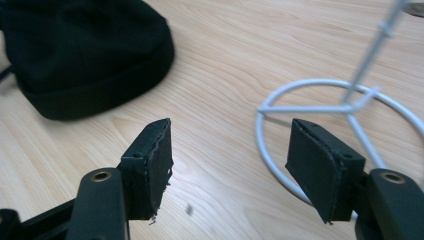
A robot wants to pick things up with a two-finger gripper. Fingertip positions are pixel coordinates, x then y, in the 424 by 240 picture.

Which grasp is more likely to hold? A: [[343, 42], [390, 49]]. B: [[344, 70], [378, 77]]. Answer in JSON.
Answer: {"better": "B", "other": "off_balance"}

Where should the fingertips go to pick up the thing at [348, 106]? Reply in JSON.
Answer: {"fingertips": [[347, 66], [378, 74]]}

